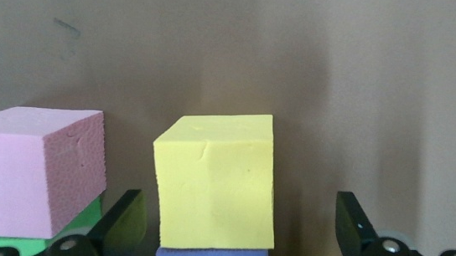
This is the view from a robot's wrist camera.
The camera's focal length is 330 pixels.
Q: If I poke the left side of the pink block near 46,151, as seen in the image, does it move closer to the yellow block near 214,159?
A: yes
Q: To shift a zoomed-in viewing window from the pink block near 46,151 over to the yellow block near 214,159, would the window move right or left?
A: right
